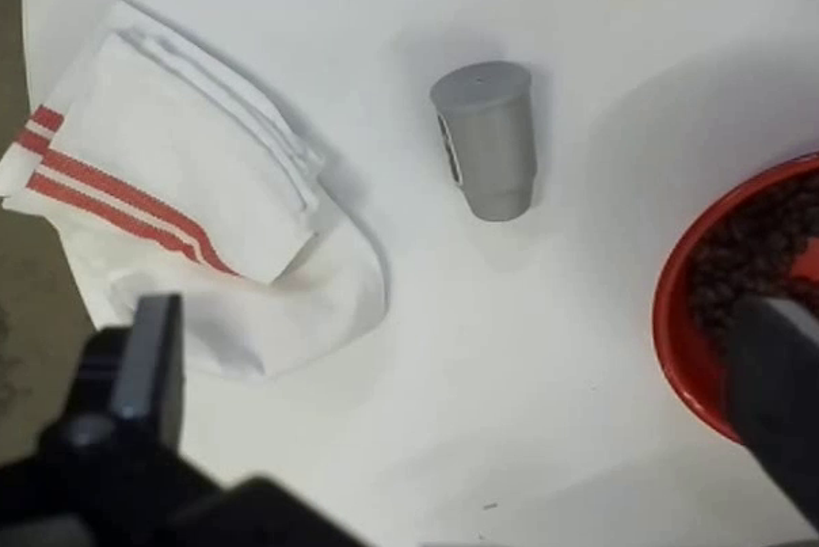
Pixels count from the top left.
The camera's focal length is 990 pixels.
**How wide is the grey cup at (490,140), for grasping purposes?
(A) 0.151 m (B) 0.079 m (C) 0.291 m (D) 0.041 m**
D

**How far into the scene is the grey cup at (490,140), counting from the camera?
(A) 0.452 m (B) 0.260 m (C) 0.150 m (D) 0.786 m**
A

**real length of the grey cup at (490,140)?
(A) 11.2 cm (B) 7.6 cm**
B

